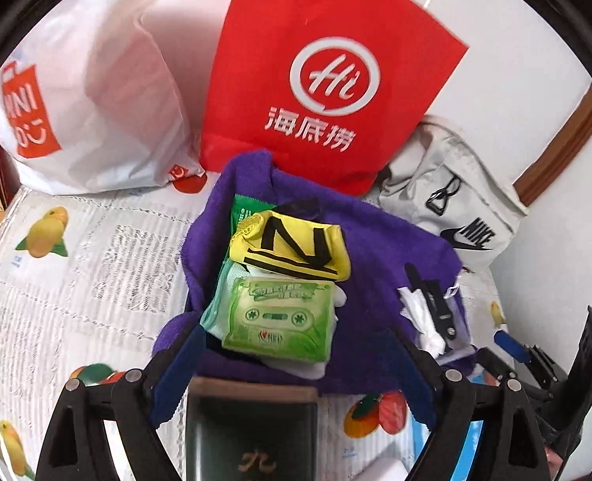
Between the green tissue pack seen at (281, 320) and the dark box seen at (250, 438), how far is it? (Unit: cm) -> 7.7 cm
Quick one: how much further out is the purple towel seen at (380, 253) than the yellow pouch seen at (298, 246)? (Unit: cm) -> 8.2 cm
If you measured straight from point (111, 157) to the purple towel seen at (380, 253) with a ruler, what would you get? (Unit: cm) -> 32.2 cm
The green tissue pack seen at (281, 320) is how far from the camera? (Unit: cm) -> 14.8 cm
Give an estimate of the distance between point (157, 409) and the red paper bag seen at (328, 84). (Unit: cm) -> 26.1 cm
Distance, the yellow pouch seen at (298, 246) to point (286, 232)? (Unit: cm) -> 2.1 cm
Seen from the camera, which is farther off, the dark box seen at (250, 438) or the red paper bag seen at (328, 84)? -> the red paper bag
